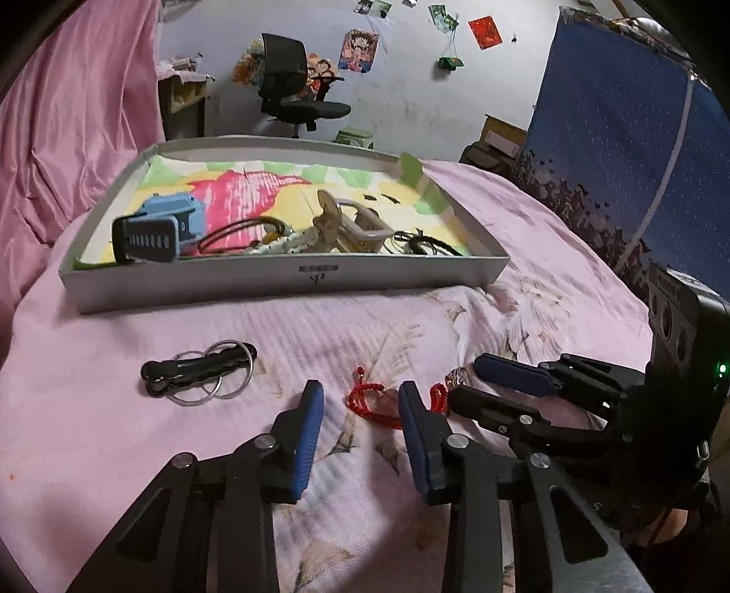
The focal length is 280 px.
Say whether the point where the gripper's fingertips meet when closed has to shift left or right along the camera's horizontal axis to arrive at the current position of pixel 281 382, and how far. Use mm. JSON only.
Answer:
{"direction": "left", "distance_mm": 34}

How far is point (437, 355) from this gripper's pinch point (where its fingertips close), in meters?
0.056

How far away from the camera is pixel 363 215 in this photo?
0.207 metres

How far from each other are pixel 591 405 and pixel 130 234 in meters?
0.266

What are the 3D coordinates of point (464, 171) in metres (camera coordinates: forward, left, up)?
(0.559, -0.241, 0.340)

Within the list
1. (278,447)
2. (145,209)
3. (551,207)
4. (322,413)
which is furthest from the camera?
(551,207)

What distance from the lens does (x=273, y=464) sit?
0.231 feet

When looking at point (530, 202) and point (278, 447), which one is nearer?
point (278, 447)

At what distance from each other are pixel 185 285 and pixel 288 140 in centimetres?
27.5

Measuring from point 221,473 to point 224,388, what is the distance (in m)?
0.050

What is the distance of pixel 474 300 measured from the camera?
21.0 cm

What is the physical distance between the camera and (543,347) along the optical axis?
0.653 ft

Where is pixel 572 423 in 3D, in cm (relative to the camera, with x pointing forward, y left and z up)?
(13.4, -13.7, -6.9)

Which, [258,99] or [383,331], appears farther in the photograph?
[258,99]

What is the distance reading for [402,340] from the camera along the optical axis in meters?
0.156

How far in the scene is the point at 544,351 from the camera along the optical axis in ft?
0.644

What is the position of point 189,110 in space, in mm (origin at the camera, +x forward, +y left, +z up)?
(1202, 1129, 1362)

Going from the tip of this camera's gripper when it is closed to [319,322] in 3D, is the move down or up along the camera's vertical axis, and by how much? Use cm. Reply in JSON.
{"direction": "up", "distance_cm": 3.2}

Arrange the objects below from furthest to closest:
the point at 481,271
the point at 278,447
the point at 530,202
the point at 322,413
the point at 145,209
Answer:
the point at 530,202 → the point at 481,271 → the point at 145,209 → the point at 322,413 → the point at 278,447

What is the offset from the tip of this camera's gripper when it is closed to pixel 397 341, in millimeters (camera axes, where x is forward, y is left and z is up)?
(23, -20, 22)

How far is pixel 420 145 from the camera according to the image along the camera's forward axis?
6.930 feet

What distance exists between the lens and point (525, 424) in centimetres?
10.9

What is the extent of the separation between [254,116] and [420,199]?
6.203 ft

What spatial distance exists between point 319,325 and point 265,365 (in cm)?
3.8

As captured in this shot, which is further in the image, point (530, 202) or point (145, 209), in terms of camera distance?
point (530, 202)

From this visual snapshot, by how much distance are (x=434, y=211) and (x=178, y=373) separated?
12.11 inches

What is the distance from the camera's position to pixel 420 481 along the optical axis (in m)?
0.072
